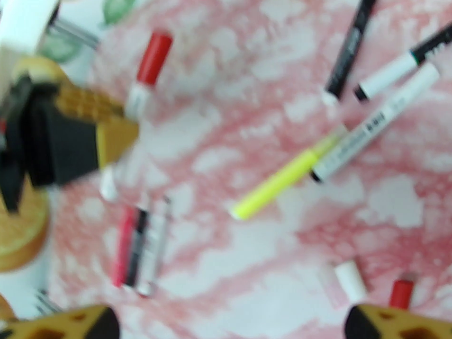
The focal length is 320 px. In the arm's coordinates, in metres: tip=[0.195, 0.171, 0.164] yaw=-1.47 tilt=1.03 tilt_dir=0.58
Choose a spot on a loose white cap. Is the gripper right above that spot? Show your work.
Loose white cap: at (350, 280)
Spot straight below the gripper: (370, 299)
Offset right in the image ≈ -0.012 m
Offset up in the image ≈ 0.017 m
Image right, in the arm's axes = (cos(yaw), sin(yaw)) = (cos(-1.47), sin(-1.47)) = (0.101, -0.995)
Image up, in the arm's axes = (-sin(yaw), cos(yaw)) = (0.995, 0.101)
Move = offset right × image right + offset up × image up = -0.012 × (0.101, -0.995) + 0.017 × (0.995, 0.101) = (0.016, 0.014) m
Target = tip + move = (0.195, 0.171) + (0.016, 0.014) = (0.211, 0.185) m
Distance to move = √(0.016² + 0.014²) = 0.021 m
Lined up (within 0.02 m)? 0.021 ≥ 0.02, so no
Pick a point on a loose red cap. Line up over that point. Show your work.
Loose red cap: at (401, 293)
Spot straight below the gripper: (370, 299)
Offset right in the image ≈ 0.027 m
Offset up in the image ≈ 0.001 m
Image right, in the arm's axes = (cos(yaw), sin(yaw)) = (cos(-1.47), sin(-1.47)) = (0.101, -0.995)
Image up, in the arm's axes = (-sin(yaw), cos(yaw)) = (0.995, 0.101)
Move = offset right × image right + offset up × image up = 0.027 × (0.101, -0.995) + 0.001 × (0.995, 0.101) = (0.004, -0.027) m
Target = tip + move = (0.195, 0.171) + (0.004, -0.027) = (0.199, 0.144) m
Distance to move = √(0.004² + (-0.027)²) = 0.027 m
Lined up before the move (within 0.02 m)? 0.027 ≥ 0.02, so no
